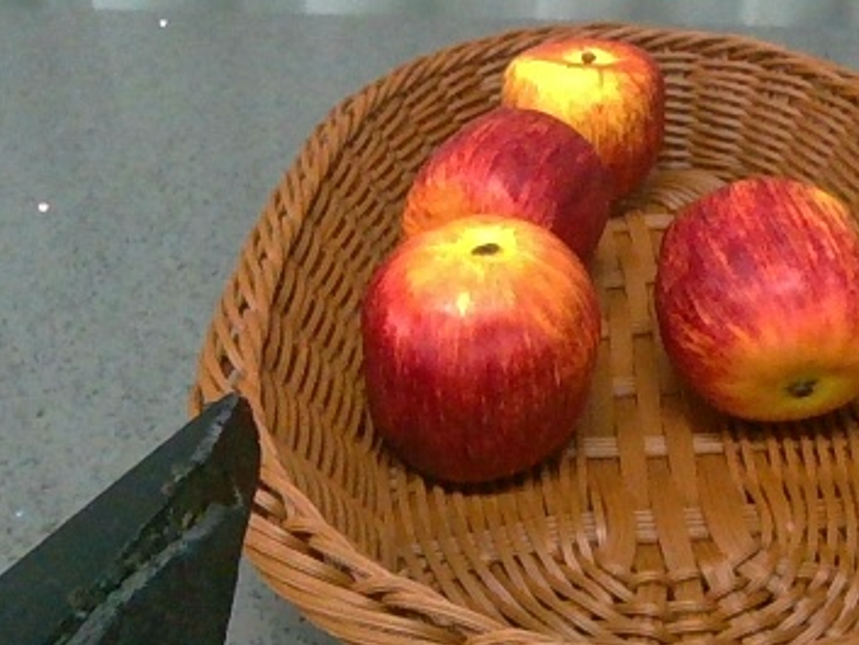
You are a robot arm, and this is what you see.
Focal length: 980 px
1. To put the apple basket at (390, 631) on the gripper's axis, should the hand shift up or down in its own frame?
Move the gripper down.
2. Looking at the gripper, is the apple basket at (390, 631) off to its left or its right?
Should be left.
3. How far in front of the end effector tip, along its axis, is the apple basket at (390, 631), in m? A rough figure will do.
It's 0.03 metres.
